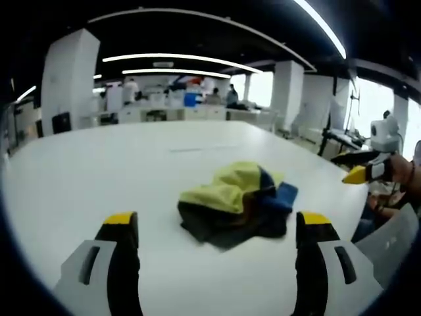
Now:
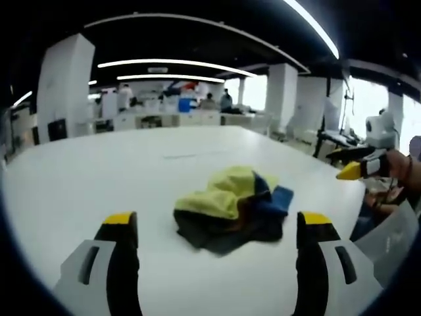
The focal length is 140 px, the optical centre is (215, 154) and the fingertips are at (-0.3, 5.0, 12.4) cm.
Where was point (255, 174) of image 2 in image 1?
[261, 169]
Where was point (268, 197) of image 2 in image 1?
[273, 192]
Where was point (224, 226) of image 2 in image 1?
[229, 220]
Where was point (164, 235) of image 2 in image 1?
[167, 228]
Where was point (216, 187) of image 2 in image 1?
[222, 181]
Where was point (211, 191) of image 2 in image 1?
[217, 185]
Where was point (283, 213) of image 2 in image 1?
[287, 209]
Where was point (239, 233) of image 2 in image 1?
[243, 227]
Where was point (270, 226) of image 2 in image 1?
[274, 221]
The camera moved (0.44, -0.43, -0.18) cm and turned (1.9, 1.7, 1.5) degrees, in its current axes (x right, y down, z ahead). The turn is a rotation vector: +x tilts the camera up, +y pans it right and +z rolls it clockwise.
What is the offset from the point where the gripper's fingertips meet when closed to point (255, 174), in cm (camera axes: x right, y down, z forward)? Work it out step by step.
Match in image 1: (261, 169)
Lens distortion: small
Without the rotation = (261, 169) rotated by (-1.9, -1.7, -1.5) degrees = (257, 172)
Shift in x = 257 - 255 = 2 px, too small to triangulate
Estimated depth ≈ 32.6 cm
Right of the camera ≈ 9.6 cm
Down from the camera ≈ 4.7 cm
Offset = (right, down, depth) - fingertips = (9.6, 4.7, 32.6) - (-0.3, 5.0, 12.4) = (9.9, -0.3, 20.2) cm
Between the fingers? no
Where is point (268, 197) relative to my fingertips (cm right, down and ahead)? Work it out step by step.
Match in image 1: (273, 192)
Lens distortion: small
Without the rotation = (273, 192) rotated by (-1.9, -1.7, -1.5) degrees = (270, 195)
Shift in x = 270 - 268 = 2 px, too small to triangulate
Estimated depth ≈ 27.1 cm
Right of the camera ≈ 11.2 cm
Down from the camera ≈ 9.0 cm
Offset = (right, down, depth) - fingertips = (11.2, 9.0, 27.1) - (-0.3, 5.0, 12.4) = (11.5, 4.0, 14.7) cm
Between the fingers? no
